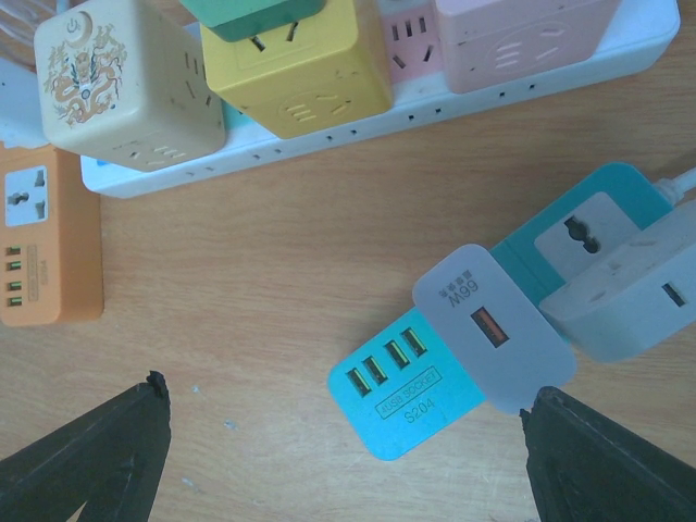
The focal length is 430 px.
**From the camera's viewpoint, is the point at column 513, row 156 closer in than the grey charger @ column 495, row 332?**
no

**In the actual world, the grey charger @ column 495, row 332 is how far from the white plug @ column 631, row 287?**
approximately 3.8 centimeters

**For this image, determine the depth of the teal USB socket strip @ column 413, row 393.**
approximately 18.4 centimeters

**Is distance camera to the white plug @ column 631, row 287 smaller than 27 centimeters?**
yes

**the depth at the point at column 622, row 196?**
approximately 16.6 centimeters

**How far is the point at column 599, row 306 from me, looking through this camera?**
approximately 11.7 centimeters

